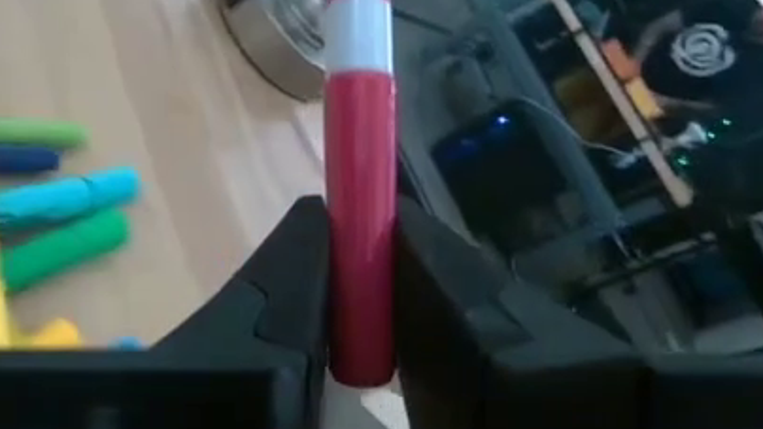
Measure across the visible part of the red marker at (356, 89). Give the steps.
True span ≈ 1.1 cm
Edge pixels: (323, 90), (395, 88)
Apparent span = sqrt((395 - 323)^2 + (90 - 88)^2) = 72 px
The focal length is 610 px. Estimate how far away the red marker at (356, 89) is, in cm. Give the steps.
Distance from the camera = focal length * true span / apparent span = 610 * 1.1 / 72 = 9.3 cm
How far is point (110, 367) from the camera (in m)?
0.035
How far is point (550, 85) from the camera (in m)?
2.746
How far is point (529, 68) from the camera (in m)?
2.797
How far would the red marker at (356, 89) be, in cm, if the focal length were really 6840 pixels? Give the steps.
Distance from the camera = focal length * true span / apparent span = 6840 * 1.1 / 72 = 104.5 cm
